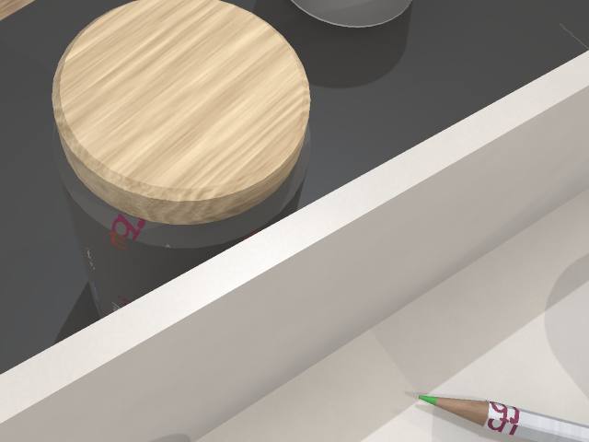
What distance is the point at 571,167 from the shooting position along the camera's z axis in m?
0.263

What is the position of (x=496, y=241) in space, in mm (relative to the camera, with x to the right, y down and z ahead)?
(76, 8, 292)

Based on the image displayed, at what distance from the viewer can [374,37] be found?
35.0 centimetres

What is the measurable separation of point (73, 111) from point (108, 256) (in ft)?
0.138

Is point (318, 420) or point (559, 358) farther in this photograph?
point (559, 358)

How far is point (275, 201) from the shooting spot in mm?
189

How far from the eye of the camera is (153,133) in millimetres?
173

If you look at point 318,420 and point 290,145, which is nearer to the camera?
point 290,145

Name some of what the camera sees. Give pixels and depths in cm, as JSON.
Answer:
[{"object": "jar", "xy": [176, 139], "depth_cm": 17.3}]

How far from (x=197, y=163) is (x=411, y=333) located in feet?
0.453

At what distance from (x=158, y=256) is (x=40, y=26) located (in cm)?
18.6

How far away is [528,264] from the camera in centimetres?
30.0

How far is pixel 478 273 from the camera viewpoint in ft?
0.971

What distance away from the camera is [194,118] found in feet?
0.579

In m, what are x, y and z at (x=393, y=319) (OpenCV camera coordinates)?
(0.036, 0.036, 0.283)

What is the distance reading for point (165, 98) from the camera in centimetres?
17.8

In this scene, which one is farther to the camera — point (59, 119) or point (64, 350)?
point (59, 119)

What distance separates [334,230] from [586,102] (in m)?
0.086
